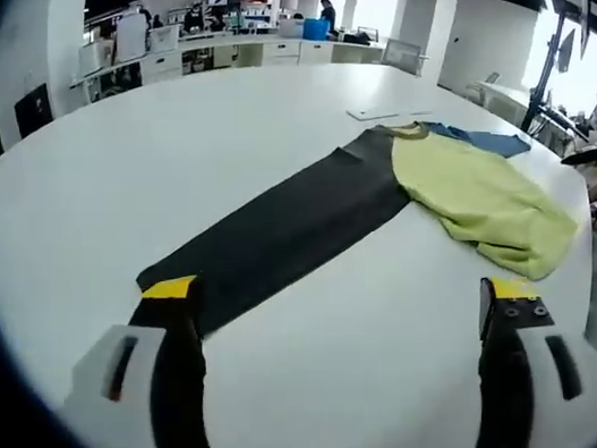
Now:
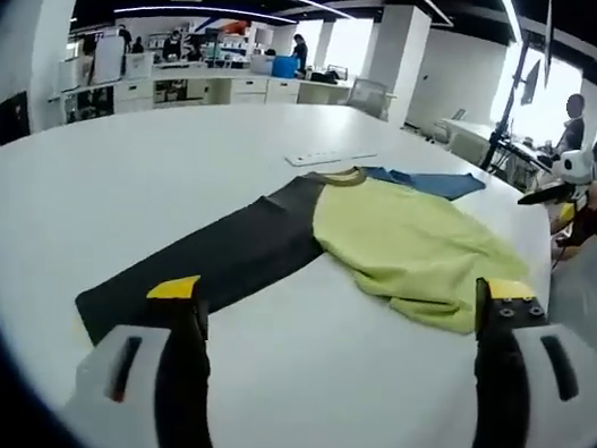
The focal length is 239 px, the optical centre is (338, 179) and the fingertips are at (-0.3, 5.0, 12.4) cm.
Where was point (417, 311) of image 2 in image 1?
[502, 256]
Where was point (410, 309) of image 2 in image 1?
[496, 253]
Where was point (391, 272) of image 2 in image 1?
[475, 219]
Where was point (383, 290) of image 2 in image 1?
[469, 236]
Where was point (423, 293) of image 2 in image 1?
[505, 239]
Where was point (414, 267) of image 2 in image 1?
[492, 215]
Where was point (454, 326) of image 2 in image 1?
[531, 270]
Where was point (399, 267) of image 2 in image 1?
[482, 214]
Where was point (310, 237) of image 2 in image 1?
[396, 186]
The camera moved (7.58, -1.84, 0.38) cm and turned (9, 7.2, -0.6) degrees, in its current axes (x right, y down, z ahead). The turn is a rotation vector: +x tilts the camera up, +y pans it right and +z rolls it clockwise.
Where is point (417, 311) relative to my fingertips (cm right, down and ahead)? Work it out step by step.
In image 1: (502, 256)
Lens distortion: too large to triangulate
Depth: about 23.2 cm
Right of the camera: about 9.0 cm
Down from the camera: about 15.0 cm
Offset = (right, down, depth) - fingertips = (9.0, 15.0, 23.2) - (-0.3, 5.0, 12.4) = (9.3, 10.0, 10.8) cm
Would the fingertips close on that exact spot? no
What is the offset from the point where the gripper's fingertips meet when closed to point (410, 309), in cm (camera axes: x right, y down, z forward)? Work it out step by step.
In image 1: (496, 253)
Lens distortion: too large to triangulate
Depth: about 23.4 cm
Right of the camera: about 8.1 cm
Down from the camera: about 14.6 cm
Offset = (right, down, depth) - fingertips = (8.1, 14.6, 23.4) - (-0.3, 5.0, 12.4) = (8.4, 9.6, 11.0) cm
Would the fingertips close on that exact spot? no
